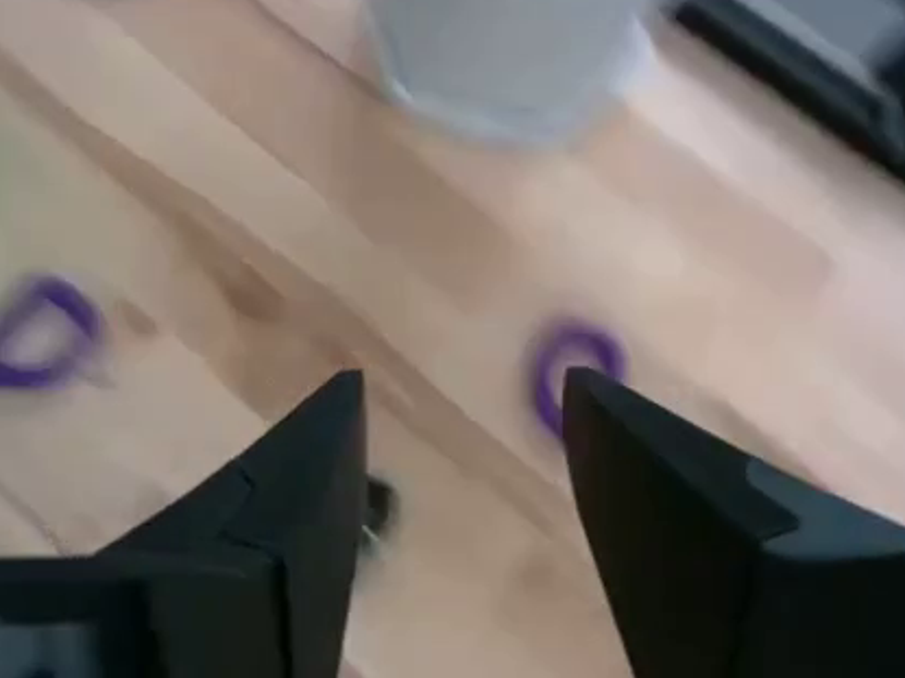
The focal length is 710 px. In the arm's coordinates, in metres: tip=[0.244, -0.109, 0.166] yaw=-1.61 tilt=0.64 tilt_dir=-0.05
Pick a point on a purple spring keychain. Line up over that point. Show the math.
Purple spring keychain: at (49, 291)
Where the gripper would land: (433, 460)
Gap right in the image ≈ -0.160 m
Gap up in the image ≈ 0.067 m
Image right, in the arm's axes = (cos(yaw), sin(yaw)) = (cos(-1.61), sin(-1.61)) = (-0.039, -0.999)
Image up, in the arm's axes = (-sin(yaw), cos(yaw)) = (0.999, -0.039)
Move = gap right × image right + gap up × image up = -0.160 × (-0.039, -0.999) + 0.067 × (0.999, -0.039) = (0.073, 0.157) m
New position = tip + move = (0.244, -0.109) + (0.073, 0.157) = (0.317, 0.048) m
Distance to move = √(0.073² + 0.157²) = 0.173 m
Lined up before the move (within 0.02 m)? 0.173 ≥ 0.02, so no
